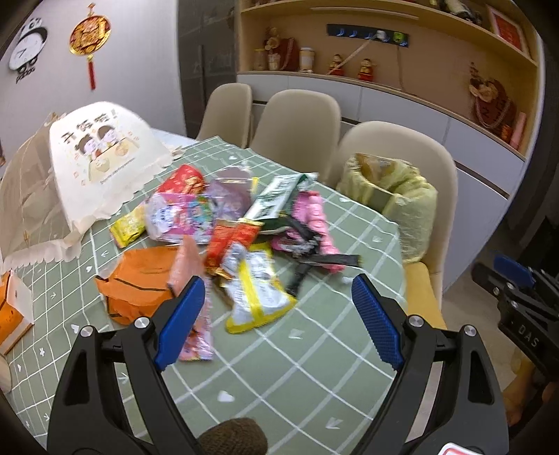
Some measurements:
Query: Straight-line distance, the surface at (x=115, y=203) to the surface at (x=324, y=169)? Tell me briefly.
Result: The 3D distance between the surface at (x=115, y=203) and the surface at (x=324, y=169) comes to 0.797 m.
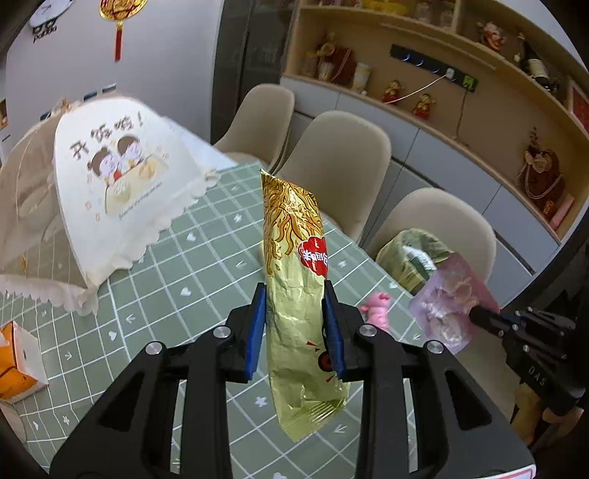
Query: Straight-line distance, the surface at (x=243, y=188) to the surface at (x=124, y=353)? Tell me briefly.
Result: The 3D distance between the surface at (x=243, y=188) and the surface at (x=124, y=353) comes to 0.415 m.
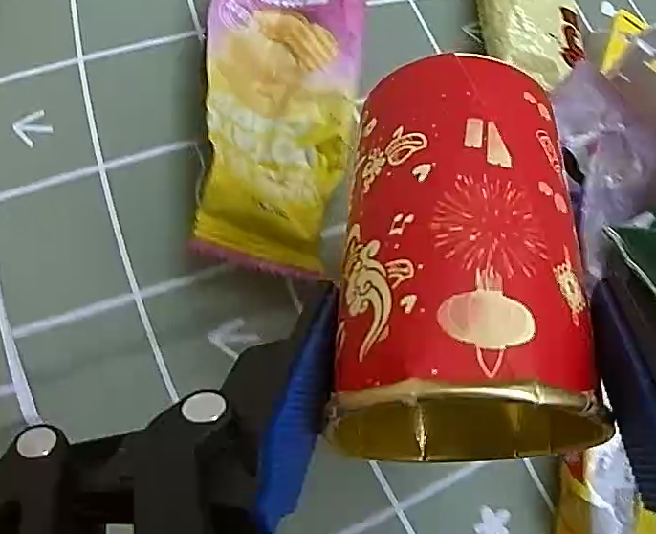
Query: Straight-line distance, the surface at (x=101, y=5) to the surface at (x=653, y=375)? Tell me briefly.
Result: The 3D distance between the surface at (x=101, y=5) and the surface at (x=653, y=375) comes to 0.229 m.
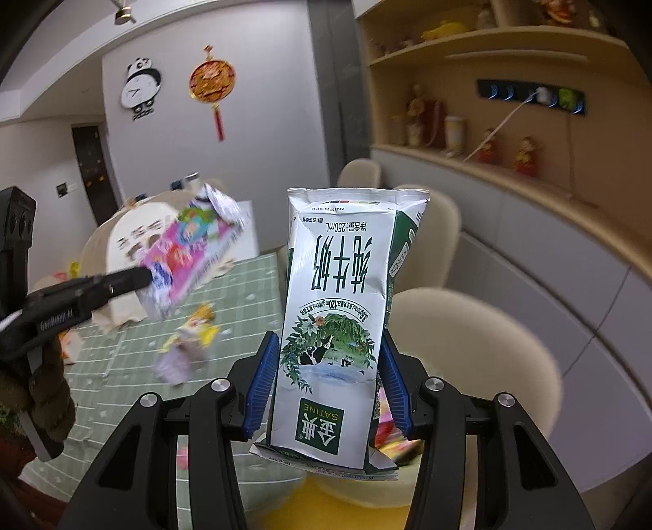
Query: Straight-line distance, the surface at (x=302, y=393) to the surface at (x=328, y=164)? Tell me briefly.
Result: The 3D distance between the surface at (x=302, y=393) and the surface at (x=328, y=164) comes to 2.122 m.
